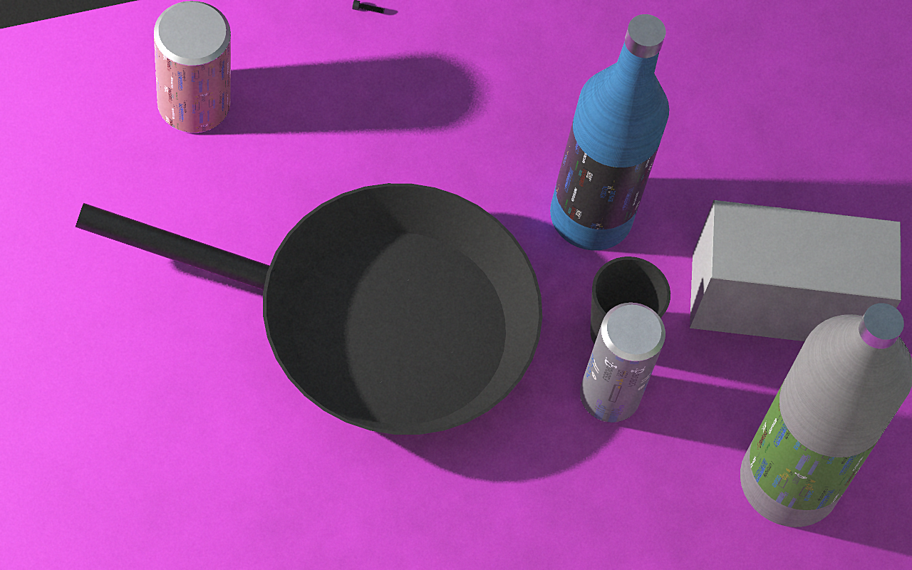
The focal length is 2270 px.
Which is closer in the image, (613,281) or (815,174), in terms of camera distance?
(613,281)

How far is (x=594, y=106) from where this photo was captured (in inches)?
73.39

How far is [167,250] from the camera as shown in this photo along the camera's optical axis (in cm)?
193.4

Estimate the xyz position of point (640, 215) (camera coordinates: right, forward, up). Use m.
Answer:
(0.167, 2.057, 0.063)

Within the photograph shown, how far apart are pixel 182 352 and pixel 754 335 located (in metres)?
0.502

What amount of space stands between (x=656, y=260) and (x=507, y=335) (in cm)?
16.0

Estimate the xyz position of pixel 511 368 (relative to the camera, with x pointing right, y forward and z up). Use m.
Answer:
(0.047, 1.948, -0.071)

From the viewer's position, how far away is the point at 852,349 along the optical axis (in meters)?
1.699

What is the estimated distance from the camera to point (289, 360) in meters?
1.932

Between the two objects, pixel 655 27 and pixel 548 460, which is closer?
pixel 655 27

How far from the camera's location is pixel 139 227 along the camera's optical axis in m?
1.931

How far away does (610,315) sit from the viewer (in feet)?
6.092

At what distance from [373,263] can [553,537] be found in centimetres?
29.4

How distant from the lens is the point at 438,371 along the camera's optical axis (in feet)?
6.443

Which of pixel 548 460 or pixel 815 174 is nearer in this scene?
pixel 548 460

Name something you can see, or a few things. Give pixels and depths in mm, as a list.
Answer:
- can [622, 362]: 1851 mm

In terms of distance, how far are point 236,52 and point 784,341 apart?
1.857 ft

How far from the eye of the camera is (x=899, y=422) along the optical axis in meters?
1.987
